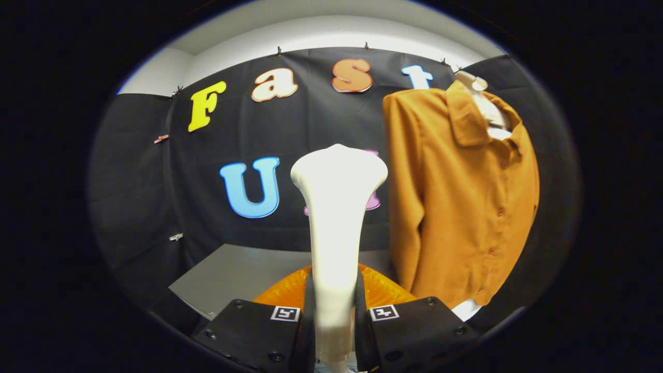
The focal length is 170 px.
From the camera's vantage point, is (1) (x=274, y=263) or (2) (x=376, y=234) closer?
(1) (x=274, y=263)

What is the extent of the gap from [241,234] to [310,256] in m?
0.597

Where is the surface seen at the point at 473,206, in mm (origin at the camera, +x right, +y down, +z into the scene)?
(224, 24, 207)

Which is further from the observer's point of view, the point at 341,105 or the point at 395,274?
the point at 341,105

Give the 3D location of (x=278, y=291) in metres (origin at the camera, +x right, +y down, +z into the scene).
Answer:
(-0.037, 0.074, 0.090)

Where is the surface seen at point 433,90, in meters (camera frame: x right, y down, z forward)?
(0.169, -0.203, 0.200)

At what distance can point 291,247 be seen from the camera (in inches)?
30.87

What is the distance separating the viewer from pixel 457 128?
0.612 feet

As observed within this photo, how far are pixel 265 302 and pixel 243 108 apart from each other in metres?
0.903

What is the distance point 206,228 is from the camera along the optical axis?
76.5 cm

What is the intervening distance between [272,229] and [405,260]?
2.256 feet

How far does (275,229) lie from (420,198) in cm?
71.1

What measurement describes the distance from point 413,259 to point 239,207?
0.794 meters

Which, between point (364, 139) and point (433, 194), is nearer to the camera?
point (433, 194)

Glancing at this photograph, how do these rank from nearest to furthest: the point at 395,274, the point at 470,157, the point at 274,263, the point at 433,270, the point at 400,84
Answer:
the point at 470,157 < the point at 433,270 < the point at 395,274 < the point at 274,263 < the point at 400,84

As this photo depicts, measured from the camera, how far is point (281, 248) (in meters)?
0.787

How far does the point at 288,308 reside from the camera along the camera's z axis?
0.065 metres

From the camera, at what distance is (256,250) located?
409mm

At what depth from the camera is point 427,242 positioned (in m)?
0.216

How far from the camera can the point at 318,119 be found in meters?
0.680

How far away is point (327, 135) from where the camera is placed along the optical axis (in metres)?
0.694

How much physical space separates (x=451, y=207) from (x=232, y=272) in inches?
19.11

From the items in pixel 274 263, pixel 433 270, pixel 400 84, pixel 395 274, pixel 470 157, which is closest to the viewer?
pixel 470 157
